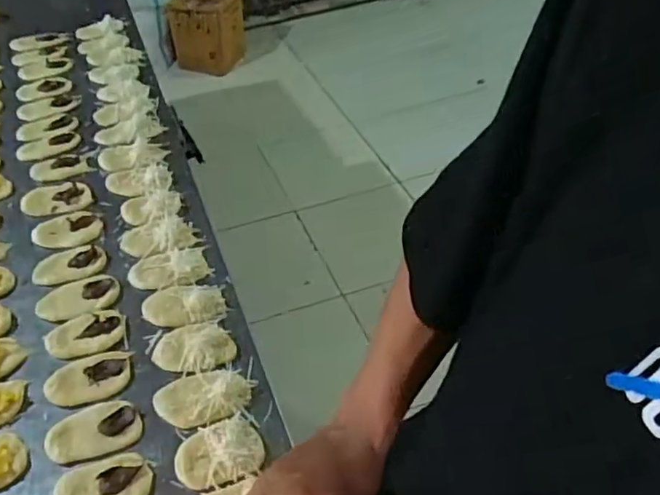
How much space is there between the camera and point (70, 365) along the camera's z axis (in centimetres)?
58.5

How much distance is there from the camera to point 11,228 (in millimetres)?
733

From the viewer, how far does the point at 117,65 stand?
100.7 cm

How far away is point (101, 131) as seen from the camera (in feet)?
2.890

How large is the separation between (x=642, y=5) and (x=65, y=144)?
2.460 ft

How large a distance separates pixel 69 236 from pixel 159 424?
31.3 cm

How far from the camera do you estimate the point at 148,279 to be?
0.677m

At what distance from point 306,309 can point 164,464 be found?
1.211 m

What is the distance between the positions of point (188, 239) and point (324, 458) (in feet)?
1.242

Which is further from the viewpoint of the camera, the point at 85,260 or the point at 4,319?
the point at 85,260

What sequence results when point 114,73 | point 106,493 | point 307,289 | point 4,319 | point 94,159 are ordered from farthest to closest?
point 307,289 → point 114,73 → point 94,159 → point 4,319 → point 106,493

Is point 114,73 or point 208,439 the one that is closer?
point 208,439

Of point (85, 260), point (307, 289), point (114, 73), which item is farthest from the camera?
point (307, 289)

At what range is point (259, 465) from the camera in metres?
0.535

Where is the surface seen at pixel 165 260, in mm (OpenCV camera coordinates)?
(-212, 17, 695)

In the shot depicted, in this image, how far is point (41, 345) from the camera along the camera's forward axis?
61.1 centimetres

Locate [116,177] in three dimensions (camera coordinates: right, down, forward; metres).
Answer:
(-0.316, -0.102, 0.797)

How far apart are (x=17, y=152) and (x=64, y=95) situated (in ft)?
0.524

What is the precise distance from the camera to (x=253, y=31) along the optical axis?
9.040ft

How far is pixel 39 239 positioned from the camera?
2.370 feet

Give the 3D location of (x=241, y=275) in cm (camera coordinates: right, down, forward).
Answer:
(-28.7, 8.9, 175.5)

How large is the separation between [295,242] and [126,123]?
3.412ft
